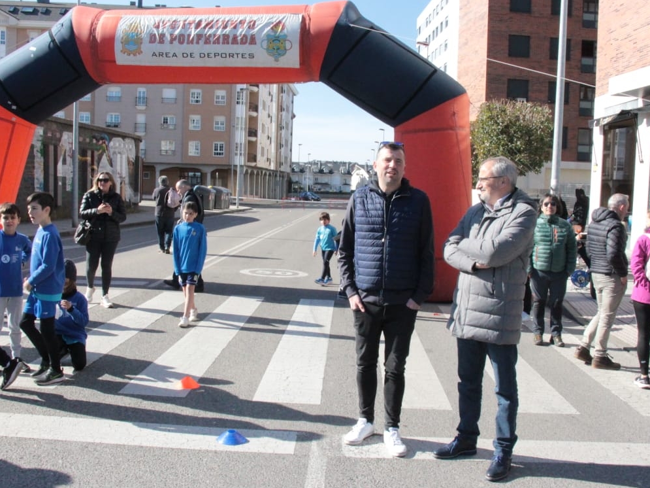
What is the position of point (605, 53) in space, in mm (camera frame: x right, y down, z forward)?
(7583, -5152, 17442)

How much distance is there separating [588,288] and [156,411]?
30.4 ft

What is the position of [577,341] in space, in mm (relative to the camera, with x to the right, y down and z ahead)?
(3021, 1169, 7756)

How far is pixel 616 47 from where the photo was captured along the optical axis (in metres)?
16.7

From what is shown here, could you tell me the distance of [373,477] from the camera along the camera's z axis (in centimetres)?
378

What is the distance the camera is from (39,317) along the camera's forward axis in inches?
205

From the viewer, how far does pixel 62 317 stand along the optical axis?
5.59 metres

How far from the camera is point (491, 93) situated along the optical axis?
4288cm

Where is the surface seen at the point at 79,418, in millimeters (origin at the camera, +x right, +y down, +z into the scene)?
(-1735, 1229, 4599)

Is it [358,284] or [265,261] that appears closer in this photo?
[358,284]

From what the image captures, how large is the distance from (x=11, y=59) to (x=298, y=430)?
8883mm

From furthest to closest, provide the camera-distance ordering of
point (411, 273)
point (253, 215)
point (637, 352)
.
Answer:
point (253, 215) → point (637, 352) → point (411, 273)

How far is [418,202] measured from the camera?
419 centimetres

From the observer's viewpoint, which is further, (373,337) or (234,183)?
(234,183)

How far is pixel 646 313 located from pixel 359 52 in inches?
224

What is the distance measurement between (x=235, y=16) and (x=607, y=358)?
24.0ft

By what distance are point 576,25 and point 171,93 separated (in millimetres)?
40697

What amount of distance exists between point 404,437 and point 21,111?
29.8 feet

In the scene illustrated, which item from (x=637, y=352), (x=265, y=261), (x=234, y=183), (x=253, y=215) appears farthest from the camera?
(x=234, y=183)

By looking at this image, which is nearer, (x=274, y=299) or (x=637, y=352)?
(x=637, y=352)

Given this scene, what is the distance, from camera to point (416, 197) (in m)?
4.19

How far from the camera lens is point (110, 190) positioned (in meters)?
8.80

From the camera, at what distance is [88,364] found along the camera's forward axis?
5.98 meters
